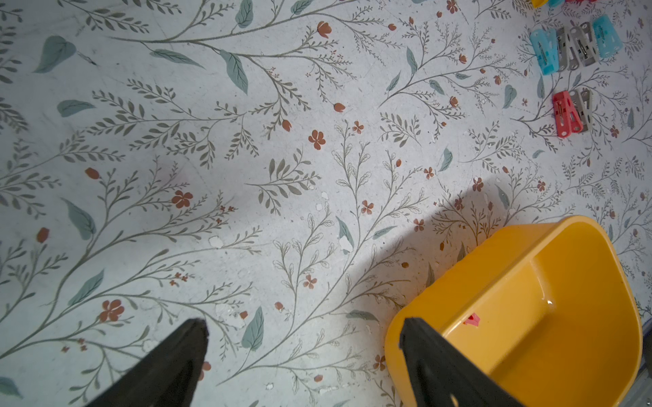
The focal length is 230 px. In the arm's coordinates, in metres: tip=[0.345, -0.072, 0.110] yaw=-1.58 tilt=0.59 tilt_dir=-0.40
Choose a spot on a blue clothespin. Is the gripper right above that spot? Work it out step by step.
Blue clothespin: pixel (542, 38)
Where the gripper would land: (284, 269)
Gap right in the picture: about 0.344 m
Gap up in the picture: about 0.266 m
Picture right, in the arm's axes = (cos(yaw), sin(yaw)) = (cos(-1.58), sin(-1.58)) = (-0.009, -1.000)
Picture up, in the arm's axes = (-sin(yaw), cos(yaw)) = (1.000, -0.009)
Move = gap right * picture right + gap up * picture up = 0.344 * (-0.009, -1.000) + 0.266 * (1.000, -0.009) = (0.263, -0.346) m
Goal = tip + move = (0.345, -0.072) + (0.263, -0.346) = (0.608, -0.418) m
Distance to move = sqrt(0.263^2 + (-0.346)^2) = 0.435 m
Lined up (within 0.02 m)? 0.435 >= 0.02, so no
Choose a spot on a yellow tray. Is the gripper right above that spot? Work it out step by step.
Yellow tray: pixel (555, 341)
Where the gripper would land: (284, 269)
Gap right in the picture: about 0.316 m
Gap up in the picture: about -0.094 m
Picture right, in the arm's axes = (cos(yaw), sin(yaw)) = (cos(-1.58), sin(-1.58)) = (-0.009, -1.000)
Picture up, in the arm's axes = (-sin(yaw), cos(yaw)) = (1.000, -0.009)
Move = gap right * picture right + gap up * picture up = 0.316 * (-0.009, -1.000) + (-0.094) * (1.000, -0.009) = (-0.097, -0.315) m
Goal = tip + move = (0.345, -0.072) + (-0.097, -0.315) = (0.248, -0.387) m
Distance to move = sqrt((-0.097)^2 + (-0.315)^2) = 0.330 m
Lined up (within 0.02 m)? 0.330 >= 0.02, so no
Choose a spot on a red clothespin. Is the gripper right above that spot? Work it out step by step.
Red clothespin: pixel (567, 117)
Where the gripper would land: (284, 269)
Gap right in the picture: about 0.376 m
Gap up in the picture: about 0.166 m
Picture right, in the arm's axes = (cos(yaw), sin(yaw)) = (cos(-1.58), sin(-1.58)) = (-0.009, -1.000)
Picture up, in the arm's axes = (-sin(yaw), cos(yaw)) = (1.000, -0.009)
Move = gap right * picture right + gap up * picture up = 0.376 * (-0.009, -1.000) + 0.166 * (1.000, -0.009) = (0.163, -0.377) m
Goal = tip + move = (0.345, -0.072) + (0.163, -0.377) = (0.508, -0.449) m
Distance to move = sqrt(0.163^2 + (-0.377)^2) = 0.411 m
Lined up (within 0.02 m)? 0.411 >= 0.02, so no
